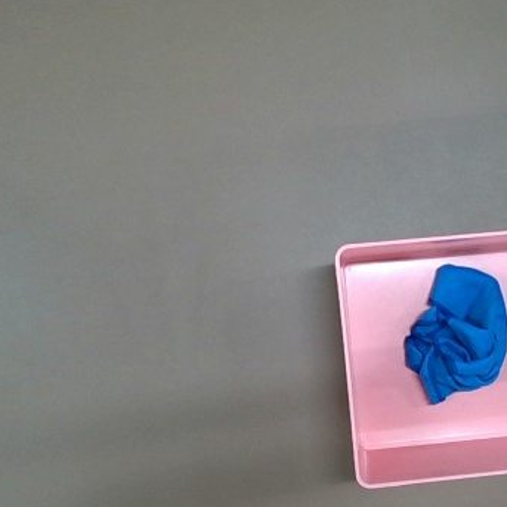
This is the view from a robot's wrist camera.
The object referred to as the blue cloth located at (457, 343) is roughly 15.3 cm long.
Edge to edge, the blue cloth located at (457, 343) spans 9.9 cm.
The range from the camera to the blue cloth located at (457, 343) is 60.4 cm.
